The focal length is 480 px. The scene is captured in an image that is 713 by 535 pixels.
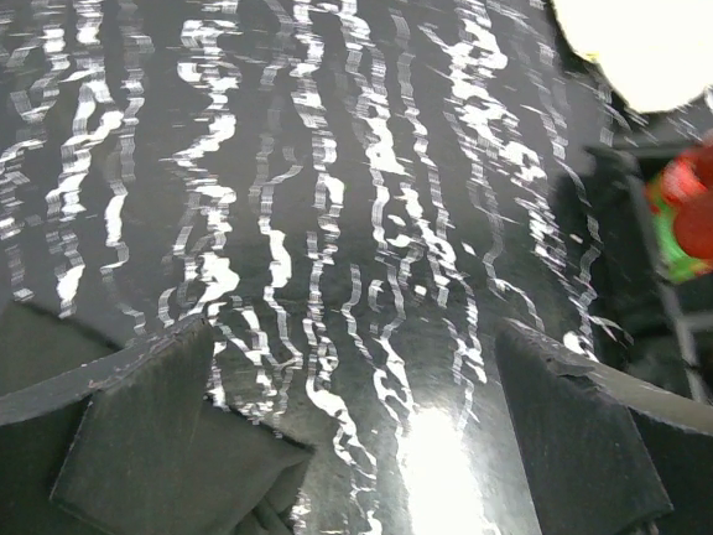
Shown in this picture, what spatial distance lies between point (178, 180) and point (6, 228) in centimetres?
15.2

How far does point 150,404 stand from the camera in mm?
102

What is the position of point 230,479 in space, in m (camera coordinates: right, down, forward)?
(-0.087, 0.147, 0.334)

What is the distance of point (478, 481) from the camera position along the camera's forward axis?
1.222ft

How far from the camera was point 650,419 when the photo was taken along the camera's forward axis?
7.3cm

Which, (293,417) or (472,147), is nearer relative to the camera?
(293,417)

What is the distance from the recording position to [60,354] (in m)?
0.36

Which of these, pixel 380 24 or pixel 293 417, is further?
pixel 380 24

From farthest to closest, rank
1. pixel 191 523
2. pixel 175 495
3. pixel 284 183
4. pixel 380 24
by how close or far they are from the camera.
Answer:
pixel 380 24 → pixel 284 183 → pixel 191 523 → pixel 175 495

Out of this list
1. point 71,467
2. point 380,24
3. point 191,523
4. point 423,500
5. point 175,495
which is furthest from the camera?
point 380,24

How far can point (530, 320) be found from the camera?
41.4cm

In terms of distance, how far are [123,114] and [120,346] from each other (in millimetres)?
224

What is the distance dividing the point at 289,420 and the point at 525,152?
329mm

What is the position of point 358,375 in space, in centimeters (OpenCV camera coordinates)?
(0.2, 8.8, 39.4)

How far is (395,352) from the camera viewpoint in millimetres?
401

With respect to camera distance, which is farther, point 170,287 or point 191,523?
point 170,287

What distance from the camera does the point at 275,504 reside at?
34.8 centimetres

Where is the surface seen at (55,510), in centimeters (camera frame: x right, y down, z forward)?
(-4.4, 3.6, 7.1)

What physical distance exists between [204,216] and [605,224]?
0.35 meters

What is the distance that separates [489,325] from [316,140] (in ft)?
0.77

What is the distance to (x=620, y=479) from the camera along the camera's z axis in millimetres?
79

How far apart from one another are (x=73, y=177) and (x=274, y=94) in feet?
0.66

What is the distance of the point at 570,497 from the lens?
0.10 metres
